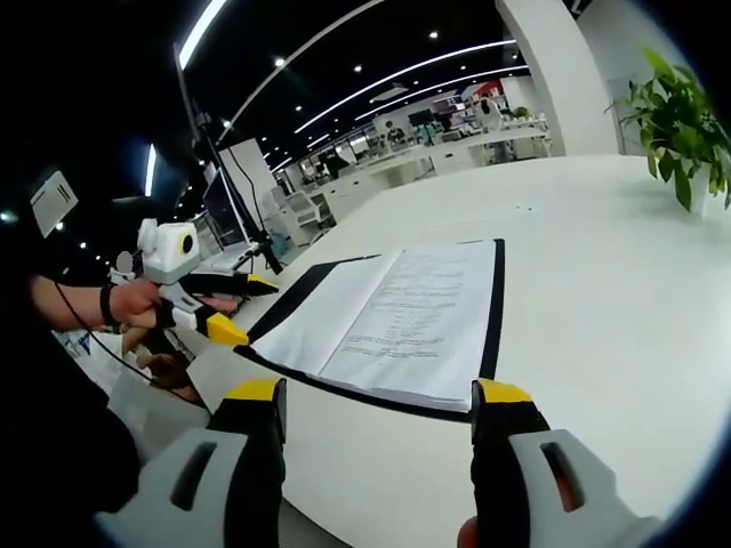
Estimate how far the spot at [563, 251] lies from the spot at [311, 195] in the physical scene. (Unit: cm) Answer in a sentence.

The distance of the spot at [311, 195] from the spot at [563, 251] is about 343.0 centimetres.

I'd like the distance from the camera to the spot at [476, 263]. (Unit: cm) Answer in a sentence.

The spot at [476, 263] is at a depth of 34.7 centimetres.

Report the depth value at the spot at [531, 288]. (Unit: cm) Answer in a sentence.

The spot at [531, 288] appears at a camera distance of 26.1 centimetres.

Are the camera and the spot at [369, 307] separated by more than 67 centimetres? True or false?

False.

